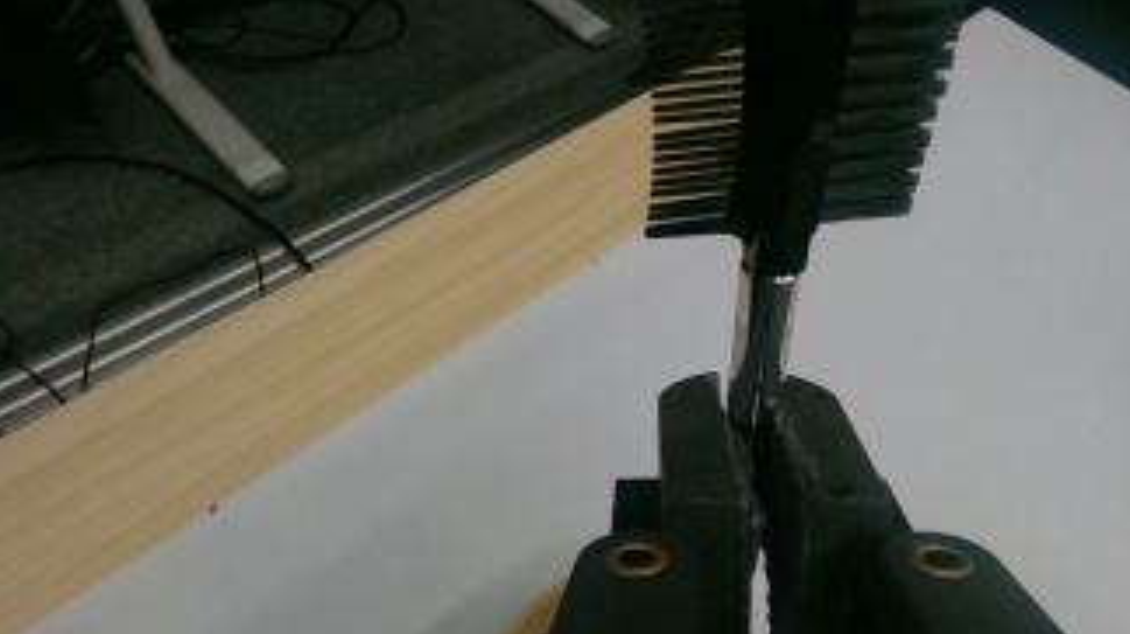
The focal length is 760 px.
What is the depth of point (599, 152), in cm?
46.1
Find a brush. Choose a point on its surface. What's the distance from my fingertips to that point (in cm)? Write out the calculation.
Where the fingertips would meet: at (740, 439), depth ≈ 11.4 cm
Brush: at (802, 54), depth ≈ 7.4 cm
Forward = object depth - fingertip depth = 7.4 - 11.4 = -4.0 cm
Right of the fingertips ≈ 0.3 cm
Down from the fingertips ≈ -4.0 cm
Straight-line distance = √(forward² + right² + down²) = √((-4.0)² + 0.3² + (-4.0)²) = 5.7 cm
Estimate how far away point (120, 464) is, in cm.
32.4
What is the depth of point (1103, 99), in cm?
52.9
